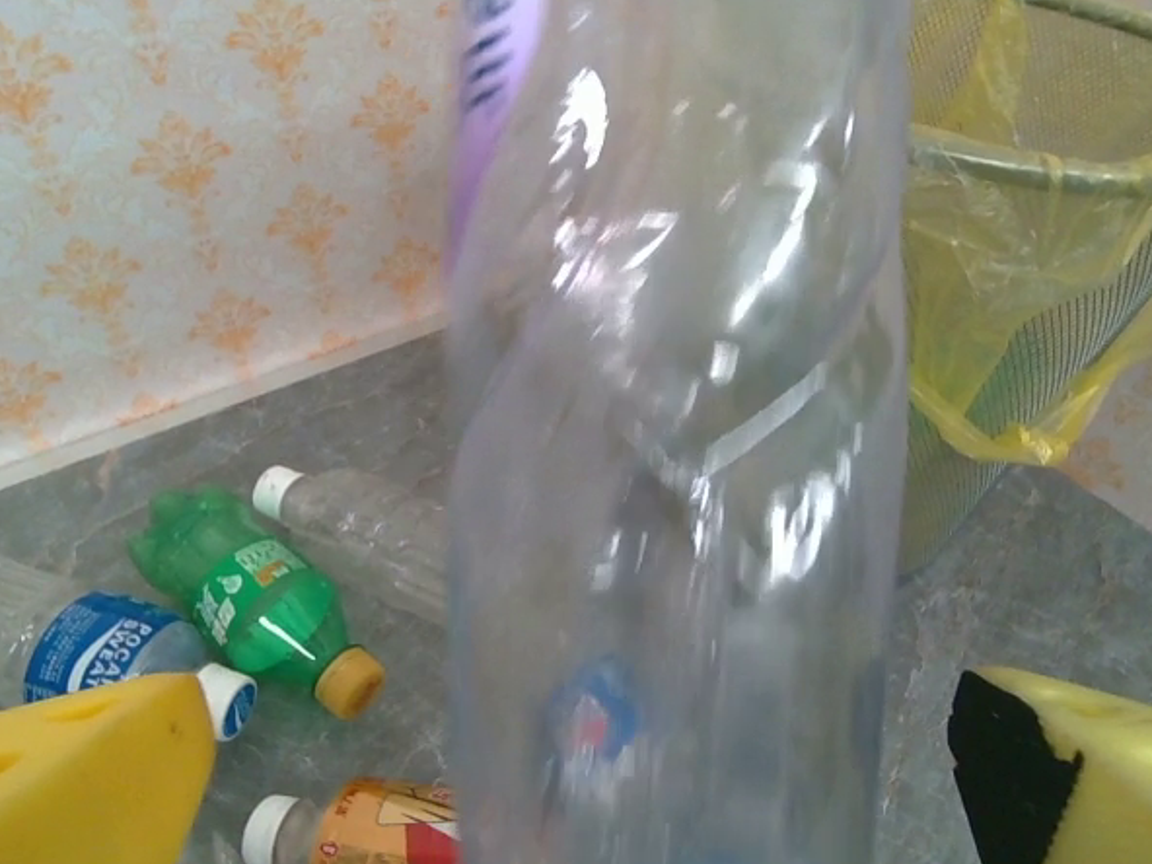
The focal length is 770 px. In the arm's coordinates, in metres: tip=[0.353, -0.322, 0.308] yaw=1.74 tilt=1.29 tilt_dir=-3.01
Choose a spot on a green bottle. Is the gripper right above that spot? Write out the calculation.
Green bottle: pixel (252, 602)
Where the gripper would land: below the picture
Offset right in the picture ≈ -0.131 m
Offset up in the picture ≈ 0.169 m
Picture right, in the arm's axes = (cos(yaw), sin(yaw)) = (cos(1.74), sin(1.74)) = (-0.168, 0.986)
Picture up, in the arm's axes = (-sin(yaw), cos(yaw)) = (-0.986, -0.168)
Move = offset right × picture right + offset up × picture up = -0.131 × (-0.168, 0.986) + 0.169 × (-0.986, -0.168) = (-0.145, -0.158) m
New position = tip + move = (0.353, -0.322) + (-0.145, -0.158) = (0.208, -0.480) m
Distance to move = √((-0.145)² + (-0.158)²) = 0.214 m
Lined up (within 0.02 m)? 0.214 ≥ 0.02, so no
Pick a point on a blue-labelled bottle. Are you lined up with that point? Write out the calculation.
Blue-labelled bottle: pixel (96, 641)
Where the gripper would land: below the picture
Offset right in the picture ≈ -0.191 m
Offset up in the picture ≈ 0.140 m
Picture right, in the arm's axes = (cos(yaw), sin(yaw)) = (cos(1.74), sin(1.74)) = (-0.168, 0.986)
Picture up, in the arm's axes = (-sin(yaw), cos(yaw)) = (-0.986, -0.168)
Move = offset right × picture right + offset up × picture up = -0.191 × (-0.168, 0.986) + 0.140 × (-0.986, -0.168) = (-0.106, -0.212) m
New position = tip + move = (0.353, -0.322) + (-0.106, -0.212) = (0.247, -0.534) m
Distance to move = √((-0.106)² + (-0.212)²) = 0.237 m
Lined up (within 0.02 m)? 0.237 ≥ 0.02, so no
